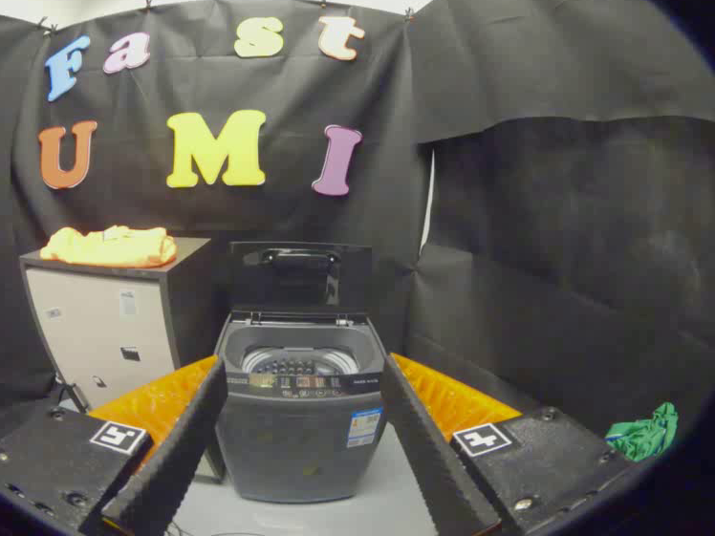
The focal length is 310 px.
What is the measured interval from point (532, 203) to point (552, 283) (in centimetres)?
24.3

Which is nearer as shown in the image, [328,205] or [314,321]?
[314,321]

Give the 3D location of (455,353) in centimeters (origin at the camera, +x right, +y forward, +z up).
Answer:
(35.1, 101.0, -34.9)

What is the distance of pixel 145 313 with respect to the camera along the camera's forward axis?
0.47 meters

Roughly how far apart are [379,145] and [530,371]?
102.7 cm

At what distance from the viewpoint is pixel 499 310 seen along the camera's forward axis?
851 mm

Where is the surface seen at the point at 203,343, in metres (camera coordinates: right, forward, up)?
(-0.385, 0.697, -0.232)

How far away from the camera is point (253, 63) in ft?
2.81

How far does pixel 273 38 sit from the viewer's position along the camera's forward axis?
2.711 feet

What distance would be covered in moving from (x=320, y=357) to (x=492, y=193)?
73.0 cm

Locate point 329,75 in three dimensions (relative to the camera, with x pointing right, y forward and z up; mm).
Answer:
(-78, 943, 826)

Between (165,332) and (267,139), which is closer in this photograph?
(165,332)

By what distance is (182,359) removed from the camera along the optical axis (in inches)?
20.93

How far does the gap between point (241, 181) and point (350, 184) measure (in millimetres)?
405

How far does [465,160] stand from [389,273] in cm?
57.5

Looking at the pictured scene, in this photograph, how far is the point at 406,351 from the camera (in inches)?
49.44

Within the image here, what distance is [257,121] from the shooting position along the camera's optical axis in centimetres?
93.8

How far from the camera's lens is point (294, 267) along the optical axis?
0.78 meters

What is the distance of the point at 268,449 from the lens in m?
0.54

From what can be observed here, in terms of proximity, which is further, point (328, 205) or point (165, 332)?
point (328, 205)

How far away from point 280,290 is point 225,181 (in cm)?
53.0
